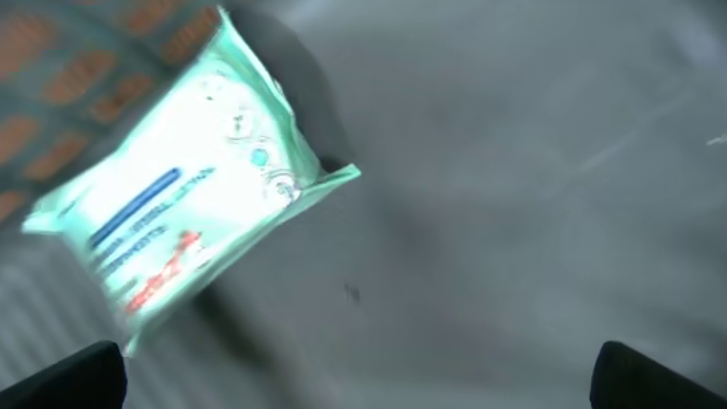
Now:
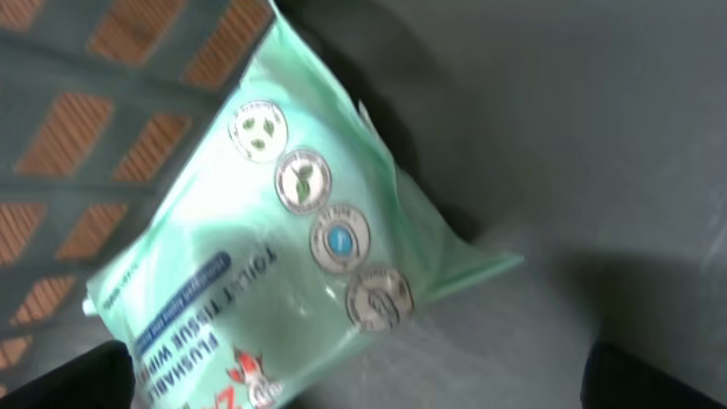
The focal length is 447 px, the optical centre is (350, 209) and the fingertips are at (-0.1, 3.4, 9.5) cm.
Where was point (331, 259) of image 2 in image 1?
[253, 167]
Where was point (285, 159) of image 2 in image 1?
[227, 110]
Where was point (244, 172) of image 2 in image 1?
[198, 115]
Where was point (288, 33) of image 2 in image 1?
[232, 35]
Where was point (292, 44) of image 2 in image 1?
[237, 42]
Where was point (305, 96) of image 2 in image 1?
[242, 73]
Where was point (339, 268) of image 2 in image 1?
[258, 172]
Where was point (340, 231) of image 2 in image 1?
[260, 151]
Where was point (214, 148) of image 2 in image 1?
[175, 100]
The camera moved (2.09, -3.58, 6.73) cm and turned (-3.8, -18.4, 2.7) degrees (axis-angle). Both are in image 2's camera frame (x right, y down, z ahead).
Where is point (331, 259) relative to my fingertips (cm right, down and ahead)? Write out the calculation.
In image 1: (253, 167)
Lens distortion: small
Corrected for the turn = (253, 167) rotated by (3.8, 18.4, -2.7) degrees = (395, 139)
Disparity in y = 139 − 259 = -120 px
Pixels from centre = 139 − 209 = -70 px
Depth = (focal length × move down − pixels from centre × move ahead) / disparity = (447 × (-3.58) − (-70) × 6.73) / (-120) = (-1600.26 − (-471.1)) / (-120) = -1129.16 / (-120) = 9.4 cm
Right of the camera = (x − centre x) × depth / focal length = (331 − 350) × 9.4 / 447 = -0.4 cm
Down from the camera = (y − centre y) × depth / focal length = (259 − 209) × 9.4 / 447 = 1.1 cm
Offset = (right, down, depth) − fingertips = (-0.4, 1.1, 9.4) − (-0.1, 3.4, 9.5) = (-0.3, -2.3, -0.1) cm
Between the fingers? no
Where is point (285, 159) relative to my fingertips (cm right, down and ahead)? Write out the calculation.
In image 1: (227, 110)
Lens distortion: small
Corrected for the turn = (227, 110) rotated by (3.8, 18.4, -2.7) degrees = (368, 85)
Disparity in x = 368 − 285 = 83 px
Pixels from centre = 368 − 350 = 18 px
Depth = (focal length × move right − pixels from centre × move ahead) / disparity = (447 × 2.09 − 18 × 6.73) / 83 = (934.23 − 121.14) / 83 = 813.09 / 83 = 9.8 cm
Right of the camera = (x − centre x) × depth / focal length = (285 − 350) × 9.8 / 447 = -1.4 cm
Down from the camera = (y − centre y) × depth / focal length = (159 − 209) × 9.8 / 447 = -1.1 cm
Offset = (right, down, depth) − fingertips = (-1.4, -1.1, 9.8) − (-0.1, 3.4, 9.5) = (-1.3, -4.5, 0.3) cm
Between the fingers? no
